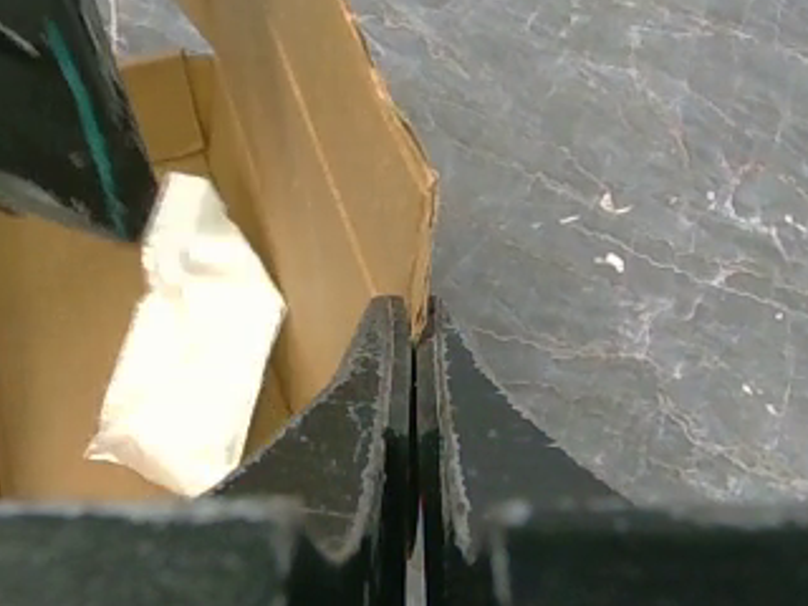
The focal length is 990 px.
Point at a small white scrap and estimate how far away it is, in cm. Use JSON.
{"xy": [183, 392], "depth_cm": 29.4}
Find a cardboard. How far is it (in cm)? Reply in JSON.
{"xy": [18, 304], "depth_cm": 33.0}
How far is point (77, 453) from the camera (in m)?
0.308
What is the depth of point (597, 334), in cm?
35.1
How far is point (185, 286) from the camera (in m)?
0.295
